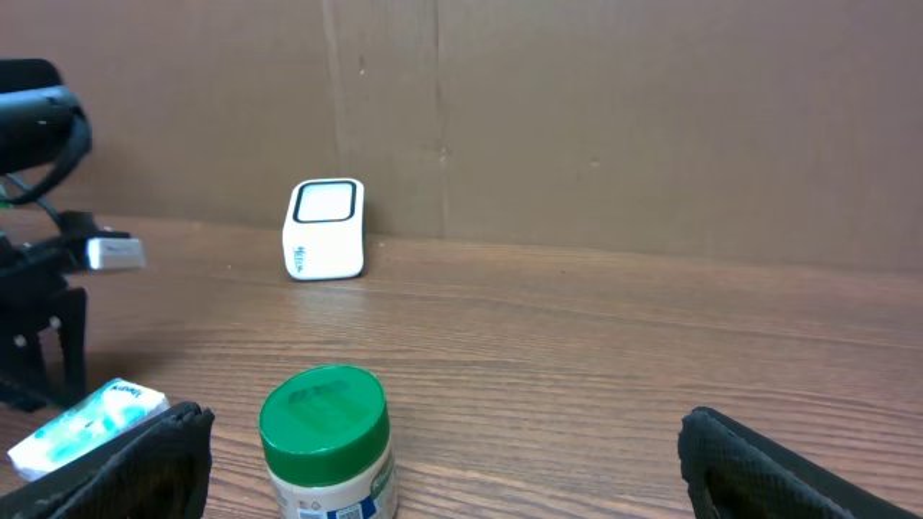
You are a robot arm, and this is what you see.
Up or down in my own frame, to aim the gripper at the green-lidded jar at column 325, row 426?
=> down
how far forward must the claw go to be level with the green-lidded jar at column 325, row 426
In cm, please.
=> 10.5
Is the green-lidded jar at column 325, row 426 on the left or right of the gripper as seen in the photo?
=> left
